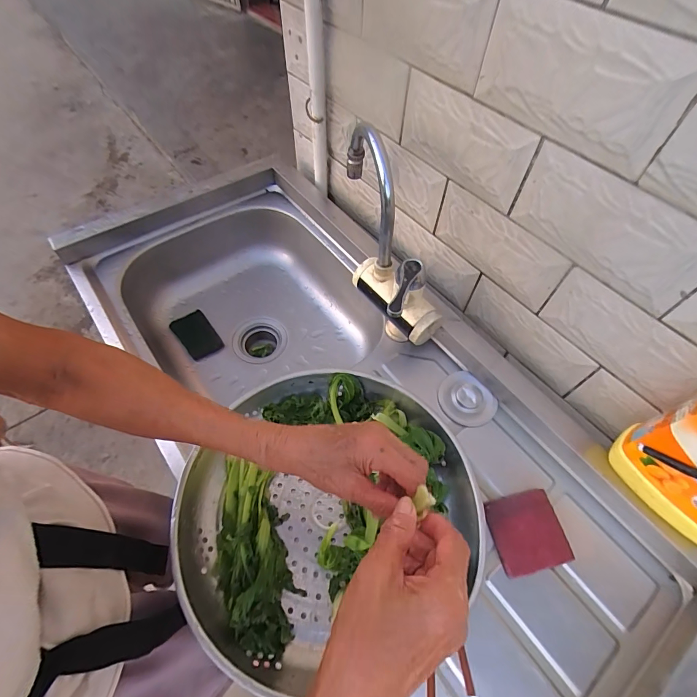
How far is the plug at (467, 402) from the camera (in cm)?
54.5
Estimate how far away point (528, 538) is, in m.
0.448
